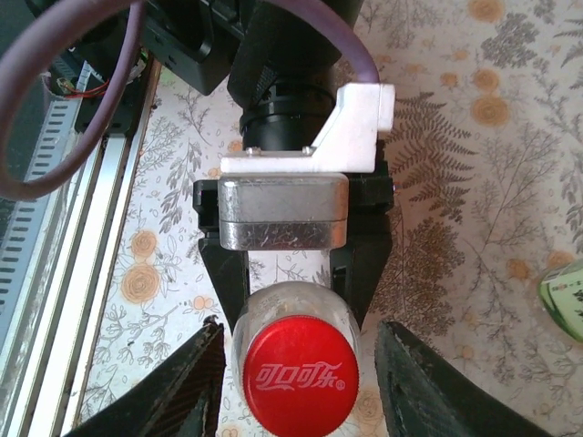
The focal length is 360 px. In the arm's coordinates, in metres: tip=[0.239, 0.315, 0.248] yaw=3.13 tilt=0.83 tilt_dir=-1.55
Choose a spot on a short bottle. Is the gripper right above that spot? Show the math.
Short bottle: at (294, 357)
Going straight down, the gripper lands at: (300, 340)
Error right in the picture ≈ -0.001 m
Error up in the picture ≈ -0.005 m
Picture right, in the arm's axes = (cos(yaw), sin(yaw)) = (cos(3.13), sin(3.13)) = (-1.000, 0.012)
Picture up, in the arm's axes = (-sin(yaw), cos(yaw)) = (-0.012, -1.000)
Move = error right × picture right + error up × picture up = -0.001 × (-1.000, 0.012) + (-0.005) × (-0.012, -1.000) = (0.001, 0.005) m
Target = tip + move = (0.239, 0.315) + (0.001, 0.005) = (0.240, 0.320) m
Length of the move = √(0.001² + 0.005²) = 0.005 m
Lined up (within 0.02 m)? 0.005 < 0.02, so yes
